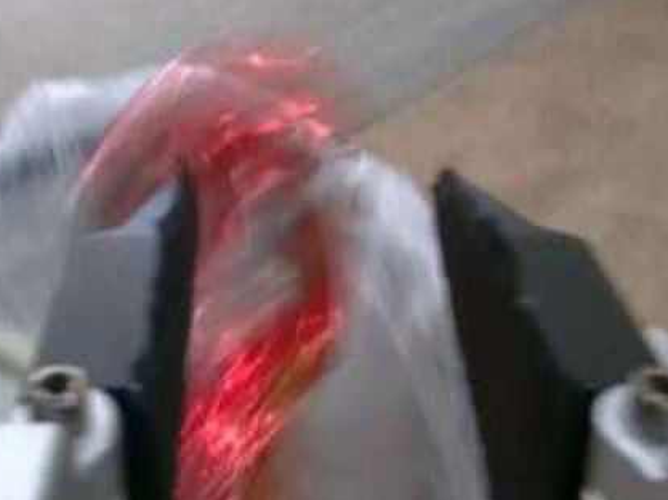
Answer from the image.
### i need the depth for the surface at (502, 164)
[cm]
103.4 centimeters

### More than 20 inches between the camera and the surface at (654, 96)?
Yes

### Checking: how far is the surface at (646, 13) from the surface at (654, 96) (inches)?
10.9 inches

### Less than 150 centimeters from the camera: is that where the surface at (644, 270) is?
Yes

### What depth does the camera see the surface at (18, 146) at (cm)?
19.0 centimeters

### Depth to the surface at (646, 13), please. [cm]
135.2 centimeters

